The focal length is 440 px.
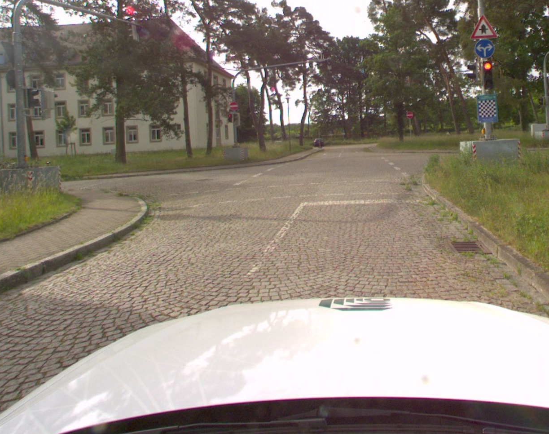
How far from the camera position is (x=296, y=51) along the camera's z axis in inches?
1301

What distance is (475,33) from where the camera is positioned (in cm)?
1174

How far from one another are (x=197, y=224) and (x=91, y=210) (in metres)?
4.47

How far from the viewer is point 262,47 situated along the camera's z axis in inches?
1285

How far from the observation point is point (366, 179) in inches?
575

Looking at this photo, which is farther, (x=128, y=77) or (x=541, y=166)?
(x=128, y=77)

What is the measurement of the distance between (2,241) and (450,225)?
24.6ft

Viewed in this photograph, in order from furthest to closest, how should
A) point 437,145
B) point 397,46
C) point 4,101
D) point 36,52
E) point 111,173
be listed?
point 4,101 → point 36,52 → point 397,46 → point 437,145 → point 111,173

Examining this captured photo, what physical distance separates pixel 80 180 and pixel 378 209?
66.1ft

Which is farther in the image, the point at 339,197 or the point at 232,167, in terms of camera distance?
the point at 232,167

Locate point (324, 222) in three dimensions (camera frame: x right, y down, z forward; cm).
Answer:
(93, 9, 779)

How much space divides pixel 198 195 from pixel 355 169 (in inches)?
295

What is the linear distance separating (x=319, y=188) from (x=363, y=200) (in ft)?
9.91

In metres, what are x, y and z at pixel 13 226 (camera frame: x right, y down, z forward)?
(-4.70, 0.07, 9.17)

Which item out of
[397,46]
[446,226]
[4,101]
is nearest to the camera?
[446,226]

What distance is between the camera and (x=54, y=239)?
27.3 feet

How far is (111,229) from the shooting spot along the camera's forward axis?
354 inches

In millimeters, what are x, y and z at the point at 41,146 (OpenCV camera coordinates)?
(-28110, -9077, 58970)

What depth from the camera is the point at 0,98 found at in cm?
5895

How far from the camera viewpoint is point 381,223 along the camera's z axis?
24.3 ft

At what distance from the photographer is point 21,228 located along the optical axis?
355 inches

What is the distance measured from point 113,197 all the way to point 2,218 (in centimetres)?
653

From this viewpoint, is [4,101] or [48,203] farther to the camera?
[4,101]
